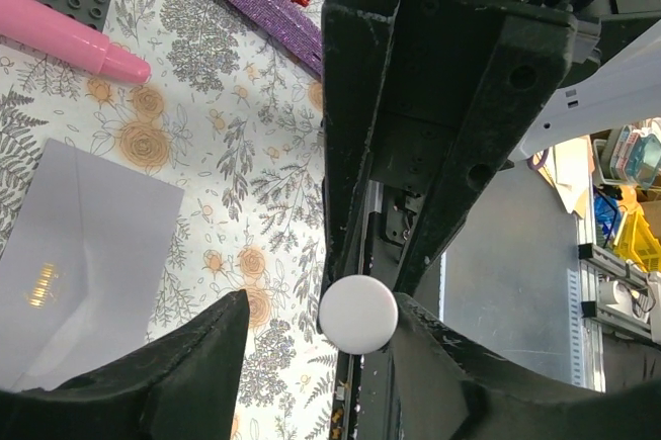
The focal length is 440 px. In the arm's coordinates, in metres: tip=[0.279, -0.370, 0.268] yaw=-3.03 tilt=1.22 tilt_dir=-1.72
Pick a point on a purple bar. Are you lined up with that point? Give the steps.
Purple bar: at (301, 42)
Going straight down, the gripper lands at: (141, 339)
Gap right in the picture ≈ 0.122 m
Gap up in the picture ≈ 0.318 m
Picture right, in the arm's axes = (cos(yaw), sin(yaw)) = (cos(-3.03), sin(-3.03)) = (-0.994, -0.111)
Picture up, in the arm's axes = (-sin(yaw), cos(yaw)) = (0.111, -0.994)
Move = gap right × picture right + gap up × picture up = 0.122 × (-0.994, -0.111) + 0.318 × (0.111, -0.994) = (-0.086, -0.330) m
Target = tip + move = (0.279, -0.370) + (-0.086, -0.330) = (0.193, -0.700) m
Length of the move = √((-0.086)² + (-0.330)²) = 0.341 m
Lined up (within 0.02 m)? 0.341 ≥ 0.02, so no
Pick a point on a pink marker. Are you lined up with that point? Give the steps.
Pink marker: at (21, 19)
Going straight down, the gripper lands at: (141, 339)
Gap right in the picture ≈ -0.116 m
Gap up in the picture ≈ 0.220 m
Picture right, in the arm's axes = (cos(yaw), sin(yaw)) = (cos(-3.03), sin(-3.03)) = (-0.994, -0.111)
Picture up, in the arm's axes = (-sin(yaw), cos(yaw)) = (0.111, -0.994)
Move = gap right × picture right + gap up × picture up = -0.116 × (-0.994, -0.111) + 0.220 × (0.111, -0.994) = (0.140, -0.206) m
Target = tip + move = (0.279, -0.370) + (0.140, -0.206) = (0.419, -0.576) m
Length of the move = √(0.140² + (-0.206)²) = 0.249 m
Lined up (within 0.02 m)? 0.249 ≥ 0.02, so no
